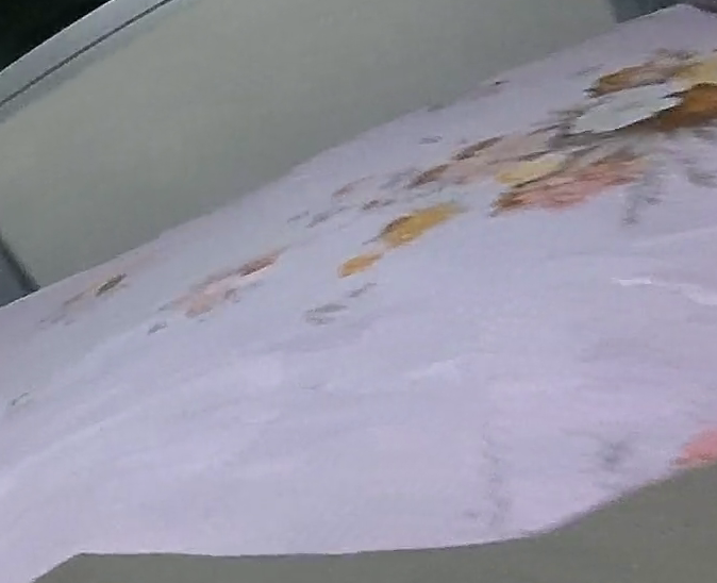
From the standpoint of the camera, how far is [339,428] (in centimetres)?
40.0

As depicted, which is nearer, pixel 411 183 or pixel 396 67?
pixel 411 183

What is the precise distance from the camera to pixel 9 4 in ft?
5.522

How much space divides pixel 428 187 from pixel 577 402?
0.446 m

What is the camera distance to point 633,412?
29.9cm

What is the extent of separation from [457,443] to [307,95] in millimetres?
1446

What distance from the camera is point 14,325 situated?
1.219m

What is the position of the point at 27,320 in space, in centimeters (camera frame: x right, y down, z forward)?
(-53.4, 3.5, 119.4)

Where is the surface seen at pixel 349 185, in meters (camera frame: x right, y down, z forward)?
(-0.010, -0.123, 0.908)

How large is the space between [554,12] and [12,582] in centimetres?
159.0

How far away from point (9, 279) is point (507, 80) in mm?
1252

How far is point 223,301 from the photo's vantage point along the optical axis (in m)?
0.711

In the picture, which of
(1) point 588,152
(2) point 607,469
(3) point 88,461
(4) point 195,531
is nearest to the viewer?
(2) point 607,469

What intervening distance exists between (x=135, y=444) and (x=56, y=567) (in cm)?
14.6

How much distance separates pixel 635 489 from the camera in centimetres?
23.6

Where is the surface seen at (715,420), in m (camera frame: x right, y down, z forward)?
(0.134, 0.044, 0.270)

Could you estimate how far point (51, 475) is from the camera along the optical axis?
53.3cm

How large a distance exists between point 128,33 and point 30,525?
4.667ft

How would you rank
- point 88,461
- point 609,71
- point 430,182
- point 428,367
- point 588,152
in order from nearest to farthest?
point 428,367 < point 88,461 < point 588,152 < point 430,182 < point 609,71

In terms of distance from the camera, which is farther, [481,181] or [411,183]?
[411,183]

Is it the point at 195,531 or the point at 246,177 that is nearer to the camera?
the point at 195,531

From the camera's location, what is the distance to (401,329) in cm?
47.3

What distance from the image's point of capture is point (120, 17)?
1.664 meters
